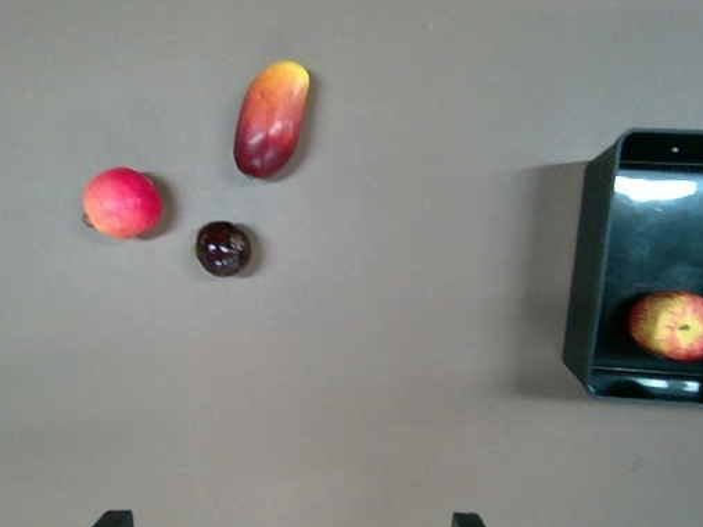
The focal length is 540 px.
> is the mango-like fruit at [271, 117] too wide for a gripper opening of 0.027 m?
Yes
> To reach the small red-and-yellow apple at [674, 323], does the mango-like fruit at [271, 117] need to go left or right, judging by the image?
right
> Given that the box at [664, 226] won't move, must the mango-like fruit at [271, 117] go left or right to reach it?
right
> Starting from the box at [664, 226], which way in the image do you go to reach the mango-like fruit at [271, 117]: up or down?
up
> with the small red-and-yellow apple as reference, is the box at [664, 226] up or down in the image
up
